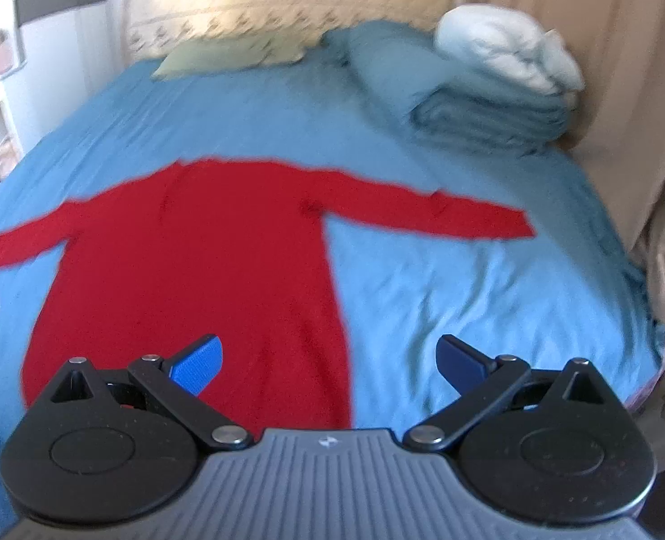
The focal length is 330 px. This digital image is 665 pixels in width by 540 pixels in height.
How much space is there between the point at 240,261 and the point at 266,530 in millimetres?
461

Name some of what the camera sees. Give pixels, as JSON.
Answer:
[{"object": "curtain", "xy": [628, 94]}]

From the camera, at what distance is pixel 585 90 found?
66.3cm

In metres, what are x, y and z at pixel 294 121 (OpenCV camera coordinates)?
(-0.100, -0.401, 0.830)

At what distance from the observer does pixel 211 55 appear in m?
1.152

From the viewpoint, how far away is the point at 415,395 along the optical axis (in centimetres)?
36.4

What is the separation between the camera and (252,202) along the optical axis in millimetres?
575

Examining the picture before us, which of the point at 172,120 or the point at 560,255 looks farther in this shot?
the point at 172,120

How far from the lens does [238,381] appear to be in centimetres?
35.7

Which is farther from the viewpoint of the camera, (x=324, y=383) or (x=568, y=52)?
(x=568, y=52)

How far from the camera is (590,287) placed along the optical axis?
1.621ft

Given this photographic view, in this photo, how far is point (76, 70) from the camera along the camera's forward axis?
3.350ft

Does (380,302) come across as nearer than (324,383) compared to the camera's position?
No

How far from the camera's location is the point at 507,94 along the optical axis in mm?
643

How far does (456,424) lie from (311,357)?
33.8 cm

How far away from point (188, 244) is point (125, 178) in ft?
1.007

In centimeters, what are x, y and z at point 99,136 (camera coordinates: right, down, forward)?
(-69.1, -39.5, 75.3)

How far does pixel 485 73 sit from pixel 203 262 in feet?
2.510
